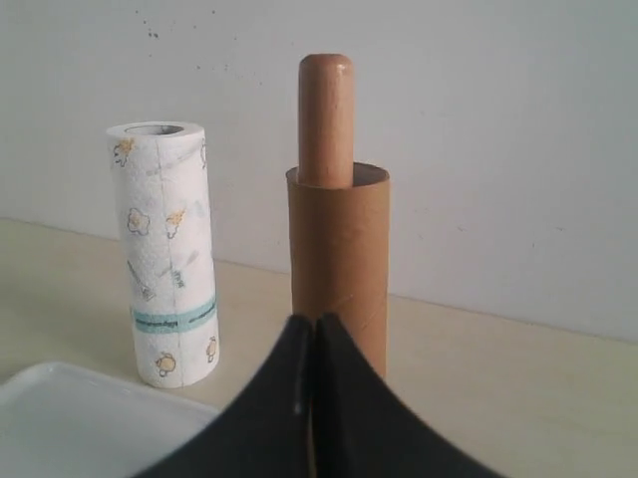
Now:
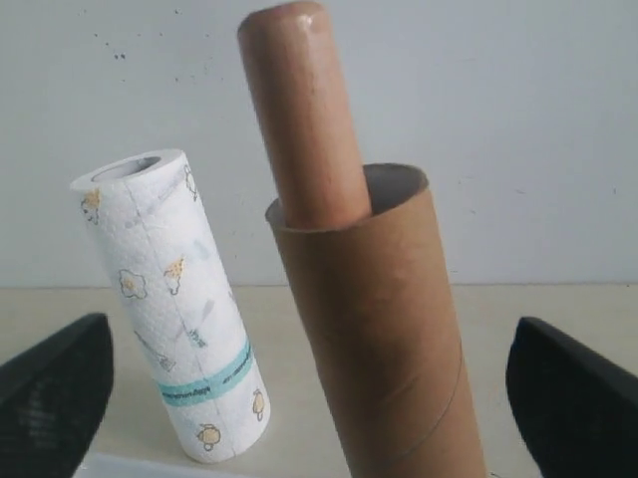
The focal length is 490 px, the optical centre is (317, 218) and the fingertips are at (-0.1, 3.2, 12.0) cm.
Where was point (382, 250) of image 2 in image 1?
[354, 208]
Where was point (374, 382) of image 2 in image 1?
[330, 290]
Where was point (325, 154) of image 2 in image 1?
[334, 144]
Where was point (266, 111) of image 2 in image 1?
[306, 110]
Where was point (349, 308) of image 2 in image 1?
[325, 239]
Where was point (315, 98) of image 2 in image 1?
[336, 110]
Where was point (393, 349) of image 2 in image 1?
[345, 273]
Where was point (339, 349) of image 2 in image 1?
[314, 264]
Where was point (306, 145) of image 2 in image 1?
[325, 136]
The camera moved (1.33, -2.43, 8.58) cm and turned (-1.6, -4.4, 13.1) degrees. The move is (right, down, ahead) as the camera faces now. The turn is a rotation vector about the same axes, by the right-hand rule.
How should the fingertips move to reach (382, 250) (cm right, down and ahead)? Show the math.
Same point in image 1: (354, 208)
Lens distortion: small
With the camera's turn undone = (354, 208) rotated by (1.6, 4.4, -13.1) degrees = (387, 182)
Disparity in y = 182 − 250 = -68 px
Pixels from centre = 182 − 218 = -36 px
Depth = (focal length × move down − pixels from centre × move ahead) ÷ disparity = (490 × (-2.43) − (-36) × 8.58) ÷ (-68) = (-1190.7 − (-308.88)) ÷ (-68) = -881.82 ÷ (-68) = 13.0 cm
Right of the camera = (x − centre x) × depth ÷ focal length = (382 − 317) × 13.0 ÷ 490 = 1.7 cm
Down from the camera = (y − centre y) × depth ÷ focal length = (250 − 218) × 13.0 ÷ 490 = 0.8 cm
From the fingertips = (right, down, depth) − fingertips = (1.7, 0.8, 13.0) − (-0.1, 3.2, 12.0) = (1.8, -2.4, 1.0) cm
Between the fingers? no
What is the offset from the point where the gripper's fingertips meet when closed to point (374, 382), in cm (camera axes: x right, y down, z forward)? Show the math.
Same point in image 1: (330, 290)
Lens distortion: small
With the camera's turn undone = (330, 290) rotated by (1.6, 4.4, -13.1) degrees = (382, 267)
Disparity in y = 267 − 382 = -115 px
Pixels from centre = 267 − 218 = 49 px
Depth = (focal length × move down − pixels from centre × move ahead) ÷ disparity = (490 × (-2.43) − 49 × 8.58) ÷ (-115) = (-1190.7 − 420.42) ÷ (-115) = -1611.12 ÷ (-115) = 14.0 cm
Right of the camera = (x − centre x) × depth ÷ focal length = (374 − 317) × 14.0 ÷ 490 = 1.6 cm
Down from the camera = (y − centre y) × depth ÷ focal length = (382 − 218) × 14.0 ÷ 490 = 4.7 cm
From the fingertips = (right, down, depth) − fingertips = (1.6, 4.7, 14.0) − (-0.1, 3.2, 12.0) = (1.7, 1.5, 2.0) cm
Between the fingers? no
